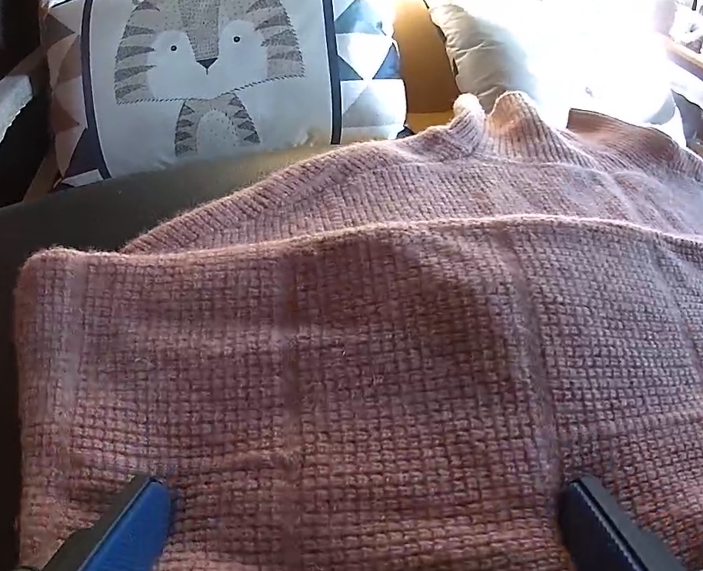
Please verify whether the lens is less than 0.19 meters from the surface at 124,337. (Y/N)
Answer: Y
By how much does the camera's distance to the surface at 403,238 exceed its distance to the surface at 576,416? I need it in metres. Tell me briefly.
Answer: Looks like 0.025 meters.
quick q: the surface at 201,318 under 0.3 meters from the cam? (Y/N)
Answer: Y
